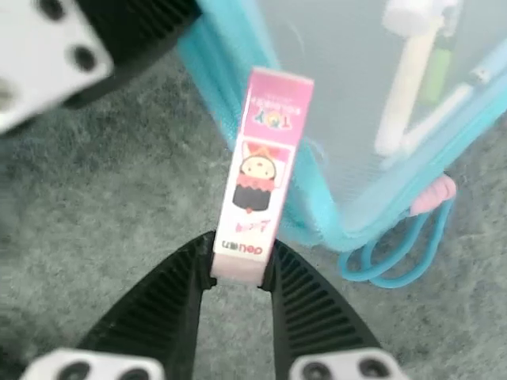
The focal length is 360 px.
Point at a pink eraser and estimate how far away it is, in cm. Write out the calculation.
Position in the image: (277, 102)
Endpoints: (237, 280), (283, 72)
Apparent size = sqrt((283 - 237)^2 + (280 - 72)^2) = 213 px
Real size: about 6.9 cm
Depth = focal length * real size / apparent size = 360 * 6.9 / 213 = 11.7 cm
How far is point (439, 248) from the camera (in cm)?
23.6
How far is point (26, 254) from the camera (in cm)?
21.2
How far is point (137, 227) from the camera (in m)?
0.215
